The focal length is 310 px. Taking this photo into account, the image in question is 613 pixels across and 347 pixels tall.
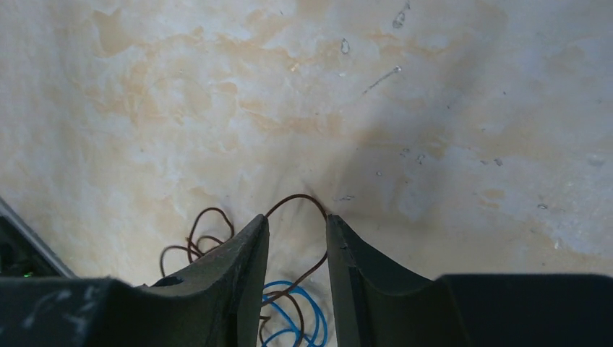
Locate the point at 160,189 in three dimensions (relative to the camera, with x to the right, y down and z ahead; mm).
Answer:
(-102, 9, 217)

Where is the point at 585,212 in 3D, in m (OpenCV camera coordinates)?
(0.099, 0.013, 0.109)

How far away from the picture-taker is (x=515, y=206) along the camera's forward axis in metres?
0.119

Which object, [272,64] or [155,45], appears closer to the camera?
[272,64]

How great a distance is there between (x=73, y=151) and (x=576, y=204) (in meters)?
0.330

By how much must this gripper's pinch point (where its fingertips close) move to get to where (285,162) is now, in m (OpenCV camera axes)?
(-0.007, -0.027, 0.014)

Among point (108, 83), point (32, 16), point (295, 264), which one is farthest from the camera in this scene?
point (32, 16)

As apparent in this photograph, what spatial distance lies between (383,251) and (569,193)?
0.075m

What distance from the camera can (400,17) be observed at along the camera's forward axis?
12.3 centimetres

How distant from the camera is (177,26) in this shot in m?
0.177

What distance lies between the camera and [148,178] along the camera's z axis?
0.722 ft

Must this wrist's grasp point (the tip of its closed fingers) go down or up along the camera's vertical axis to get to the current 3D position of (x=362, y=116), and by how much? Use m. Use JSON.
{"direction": "up", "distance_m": 0.047}

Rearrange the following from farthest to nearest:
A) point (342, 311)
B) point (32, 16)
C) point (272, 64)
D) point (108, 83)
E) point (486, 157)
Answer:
point (32, 16) > point (108, 83) > point (272, 64) > point (486, 157) > point (342, 311)

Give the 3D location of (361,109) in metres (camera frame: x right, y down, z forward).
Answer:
(0.024, -0.029, 0.138)

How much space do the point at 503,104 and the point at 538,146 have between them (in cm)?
1.9

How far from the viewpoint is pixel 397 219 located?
142 mm

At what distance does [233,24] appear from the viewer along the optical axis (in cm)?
15.9

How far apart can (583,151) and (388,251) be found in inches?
3.26

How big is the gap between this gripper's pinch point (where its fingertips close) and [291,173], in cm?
2.6

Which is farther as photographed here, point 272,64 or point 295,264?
point 295,264

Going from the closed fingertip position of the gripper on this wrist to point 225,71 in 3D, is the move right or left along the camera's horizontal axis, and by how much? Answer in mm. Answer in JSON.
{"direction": "left", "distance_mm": 40}

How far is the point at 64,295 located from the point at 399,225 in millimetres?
130

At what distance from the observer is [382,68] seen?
130 millimetres

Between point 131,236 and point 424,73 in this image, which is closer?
point 424,73

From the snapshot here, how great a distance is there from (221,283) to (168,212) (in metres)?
0.170

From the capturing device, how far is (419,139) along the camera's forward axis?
0.425 feet

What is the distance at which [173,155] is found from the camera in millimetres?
203
